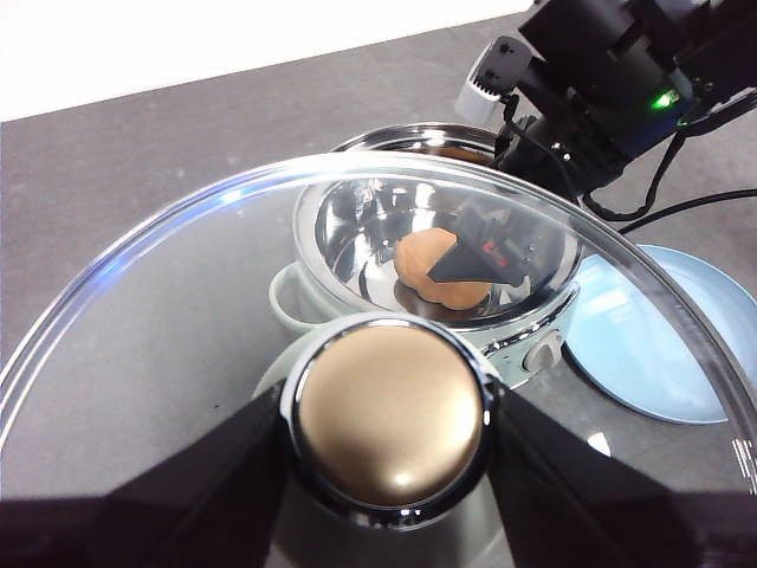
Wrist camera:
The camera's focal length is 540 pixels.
For someone being photographed and looking back at this camera, is the lid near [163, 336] on their left or right? Right.
To slide the lid toward the round knob, which way should I push it, right or left, from the camera's view? Right.
